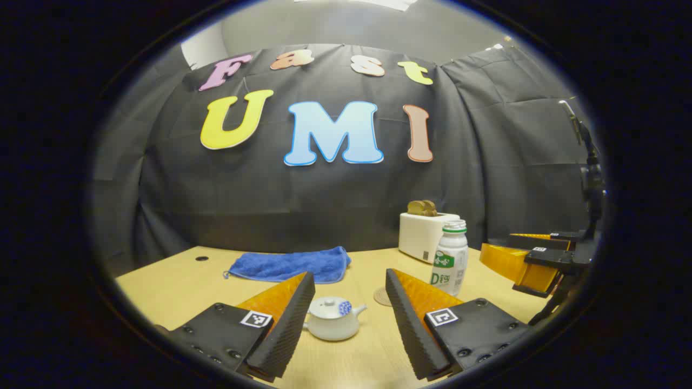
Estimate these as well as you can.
pixel [225, 140]/pixel [287, 296] farther from lens	pixel [225, 140]
deeper object, pixel [259, 111] vs pixel [445, 116]	pixel [445, 116]
foreground pick, pixel [284, 84] vs pixel [373, 281]	pixel [373, 281]
pixel [310, 281] camera depth	121mm
Euclidean pixel [445, 116]–pixel [259, 111]	899mm
